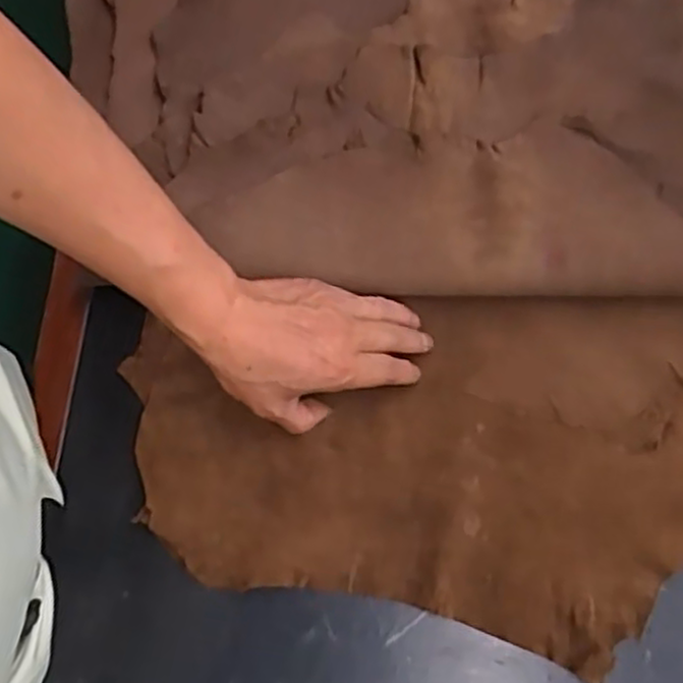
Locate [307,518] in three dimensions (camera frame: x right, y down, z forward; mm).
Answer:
(-23, 122, 524)

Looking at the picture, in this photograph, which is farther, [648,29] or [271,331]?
[648,29]

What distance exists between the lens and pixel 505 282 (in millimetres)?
562

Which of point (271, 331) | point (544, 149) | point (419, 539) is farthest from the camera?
point (544, 149)

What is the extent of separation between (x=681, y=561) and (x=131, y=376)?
412 mm

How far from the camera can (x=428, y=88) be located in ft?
1.974

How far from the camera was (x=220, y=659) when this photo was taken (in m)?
0.506

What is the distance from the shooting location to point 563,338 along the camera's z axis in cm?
55.3

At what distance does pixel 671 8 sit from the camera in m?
0.625

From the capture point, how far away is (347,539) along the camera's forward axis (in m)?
0.520

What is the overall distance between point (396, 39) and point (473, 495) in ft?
1.186

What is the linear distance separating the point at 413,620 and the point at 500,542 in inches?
3.12

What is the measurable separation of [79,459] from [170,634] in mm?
144

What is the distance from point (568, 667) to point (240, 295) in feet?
1.066

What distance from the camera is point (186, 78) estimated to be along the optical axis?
0.597 metres

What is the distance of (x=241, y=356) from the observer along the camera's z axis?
0.467 m

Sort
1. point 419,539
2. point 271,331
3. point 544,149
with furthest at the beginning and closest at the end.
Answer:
point 544,149 → point 419,539 → point 271,331

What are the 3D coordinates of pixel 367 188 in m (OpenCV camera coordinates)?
(0.021, -0.115, 0.578)

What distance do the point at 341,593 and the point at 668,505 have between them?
236mm

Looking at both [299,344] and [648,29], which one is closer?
[299,344]

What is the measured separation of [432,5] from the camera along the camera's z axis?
0.617 m

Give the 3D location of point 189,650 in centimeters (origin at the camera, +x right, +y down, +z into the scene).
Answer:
(-10.0, 20.5, 50.8)
